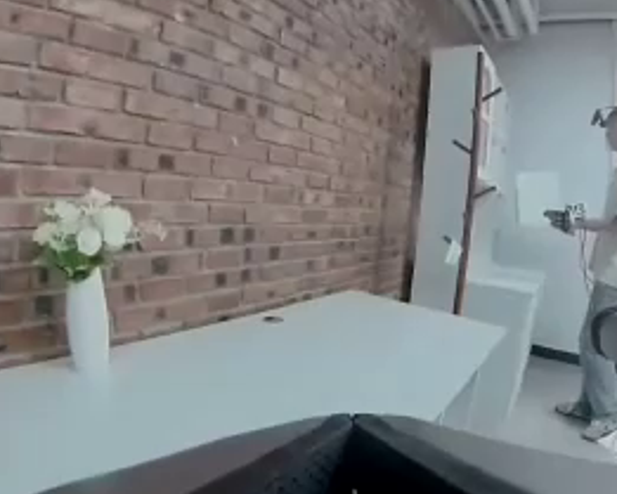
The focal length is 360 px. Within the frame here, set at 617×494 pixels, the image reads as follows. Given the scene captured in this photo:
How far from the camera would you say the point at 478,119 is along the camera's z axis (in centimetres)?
123.3

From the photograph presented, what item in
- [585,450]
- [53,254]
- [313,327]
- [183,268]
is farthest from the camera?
[585,450]

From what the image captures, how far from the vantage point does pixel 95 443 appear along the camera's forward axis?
421 mm

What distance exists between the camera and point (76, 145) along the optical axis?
61.4cm

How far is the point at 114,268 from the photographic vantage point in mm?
708

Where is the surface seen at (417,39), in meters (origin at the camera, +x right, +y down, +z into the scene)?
(0.517, -1.034, 1.554)

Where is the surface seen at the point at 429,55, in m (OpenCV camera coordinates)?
(0.618, -1.019, 1.674)

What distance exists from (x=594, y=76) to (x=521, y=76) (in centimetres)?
55.0

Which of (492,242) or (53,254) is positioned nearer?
(53,254)

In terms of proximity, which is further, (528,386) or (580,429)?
(528,386)

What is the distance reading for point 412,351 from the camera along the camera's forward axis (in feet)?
2.626

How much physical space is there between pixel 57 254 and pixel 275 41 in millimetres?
784

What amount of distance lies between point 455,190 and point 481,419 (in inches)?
45.02

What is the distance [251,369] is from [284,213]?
0.515 m

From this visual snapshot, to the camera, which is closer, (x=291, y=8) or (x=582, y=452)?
(x=291, y=8)

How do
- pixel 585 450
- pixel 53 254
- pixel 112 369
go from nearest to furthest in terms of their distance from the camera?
1. pixel 53 254
2. pixel 112 369
3. pixel 585 450

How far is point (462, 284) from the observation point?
130.5 cm

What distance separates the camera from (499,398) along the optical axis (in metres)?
1.485

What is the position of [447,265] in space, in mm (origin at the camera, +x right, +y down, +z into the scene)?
(657, 91, 1599)

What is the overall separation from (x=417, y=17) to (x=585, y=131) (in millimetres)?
1546

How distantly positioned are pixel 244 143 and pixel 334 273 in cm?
59.8

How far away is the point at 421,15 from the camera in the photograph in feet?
5.149

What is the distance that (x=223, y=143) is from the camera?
86.8 cm
